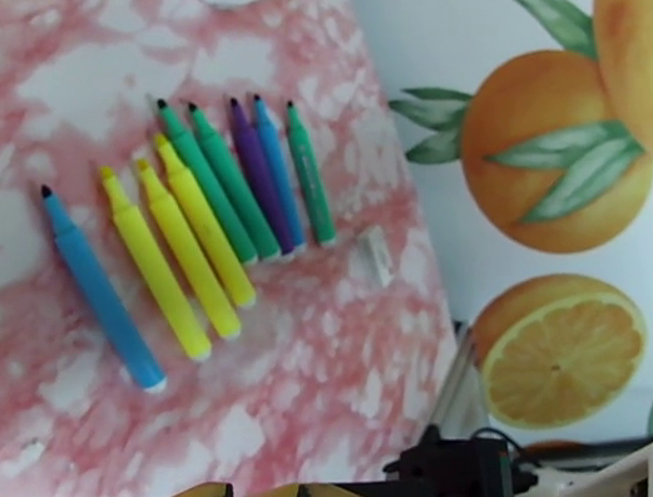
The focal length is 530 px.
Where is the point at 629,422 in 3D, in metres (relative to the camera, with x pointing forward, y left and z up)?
(0.712, -0.500, -0.277)

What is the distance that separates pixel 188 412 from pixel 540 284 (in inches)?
21.98

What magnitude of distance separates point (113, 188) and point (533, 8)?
21.21 inches

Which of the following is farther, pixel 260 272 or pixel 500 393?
pixel 500 393

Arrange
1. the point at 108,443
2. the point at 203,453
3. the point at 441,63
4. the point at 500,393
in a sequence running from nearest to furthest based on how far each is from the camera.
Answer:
1. the point at 108,443
2. the point at 203,453
3. the point at 441,63
4. the point at 500,393

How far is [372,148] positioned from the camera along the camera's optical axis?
0.567 metres

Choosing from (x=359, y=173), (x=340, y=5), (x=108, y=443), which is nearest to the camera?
(x=108, y=443)

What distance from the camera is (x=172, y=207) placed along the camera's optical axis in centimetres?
29.5

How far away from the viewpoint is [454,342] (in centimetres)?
71.4

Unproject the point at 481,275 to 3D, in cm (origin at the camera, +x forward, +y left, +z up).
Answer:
(73.6, -22.3, -3.8)

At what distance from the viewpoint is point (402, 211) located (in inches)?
23.99

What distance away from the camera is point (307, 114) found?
46.1cm

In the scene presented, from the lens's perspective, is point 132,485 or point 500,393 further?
point 500,393

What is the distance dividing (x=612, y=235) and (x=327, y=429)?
463 mm

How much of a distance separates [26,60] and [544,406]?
2.686 feet

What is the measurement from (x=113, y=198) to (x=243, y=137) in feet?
0.413

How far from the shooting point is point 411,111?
686 mm

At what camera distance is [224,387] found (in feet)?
1.074

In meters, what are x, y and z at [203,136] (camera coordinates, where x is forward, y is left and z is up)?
(0.331, 0.078, 0.072)

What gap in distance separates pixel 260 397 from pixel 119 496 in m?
0.130

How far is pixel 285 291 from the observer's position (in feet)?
1.299

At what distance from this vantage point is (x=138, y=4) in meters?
0.303
